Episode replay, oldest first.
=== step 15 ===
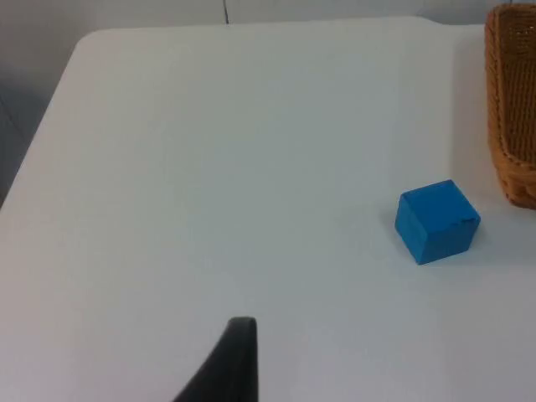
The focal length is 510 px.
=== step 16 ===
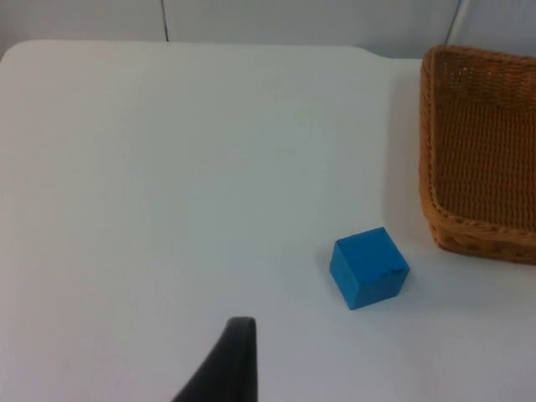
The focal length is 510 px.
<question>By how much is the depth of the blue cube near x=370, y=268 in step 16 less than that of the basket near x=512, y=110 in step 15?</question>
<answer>5.2 in</answer>
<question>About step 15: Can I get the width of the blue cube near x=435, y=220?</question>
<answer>approximately 2.8 in</answer>
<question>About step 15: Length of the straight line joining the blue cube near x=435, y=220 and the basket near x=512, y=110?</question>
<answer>approximately 8.8 in</answer>
